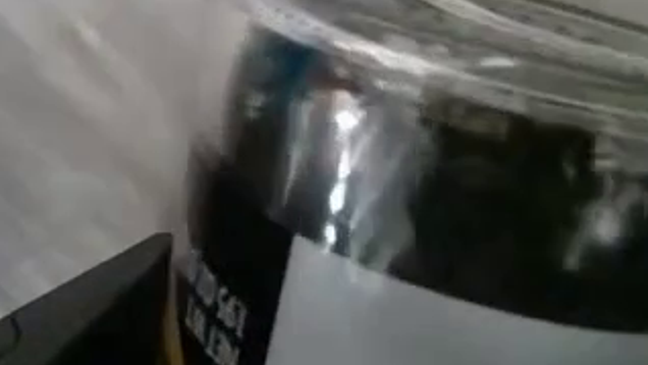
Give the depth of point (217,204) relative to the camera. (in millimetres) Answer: 71 millimetres.
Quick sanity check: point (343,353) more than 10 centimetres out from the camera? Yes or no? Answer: No
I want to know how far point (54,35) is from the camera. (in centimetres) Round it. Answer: The camera is 10 centimetres from point (54,35).
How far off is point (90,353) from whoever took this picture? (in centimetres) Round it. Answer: About 7 centimetres.
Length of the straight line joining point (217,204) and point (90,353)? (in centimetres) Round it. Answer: roughly 2 centimetres
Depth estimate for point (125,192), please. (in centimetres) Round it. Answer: The depth is 11 centimetres.
